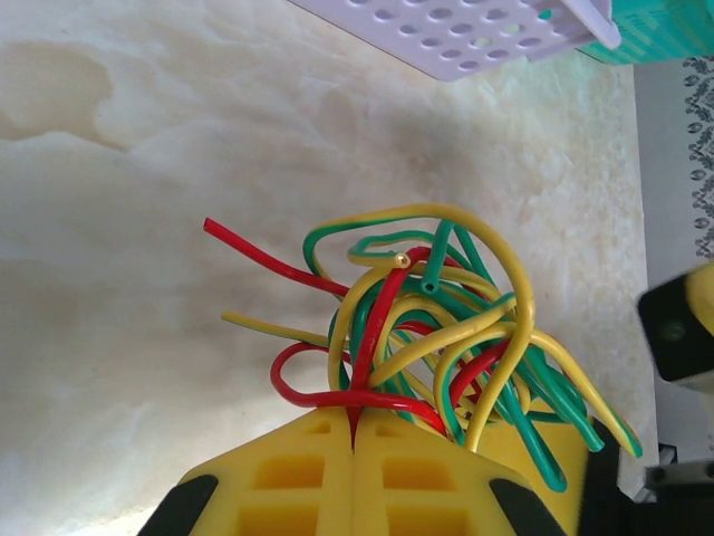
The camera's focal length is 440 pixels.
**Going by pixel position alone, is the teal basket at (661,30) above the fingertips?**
Yes.

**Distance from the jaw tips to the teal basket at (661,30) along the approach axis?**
288 mm.

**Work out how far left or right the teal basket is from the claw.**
Right by 220 mm.

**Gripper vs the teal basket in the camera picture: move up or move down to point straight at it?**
Up.

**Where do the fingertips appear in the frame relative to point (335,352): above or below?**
Below.

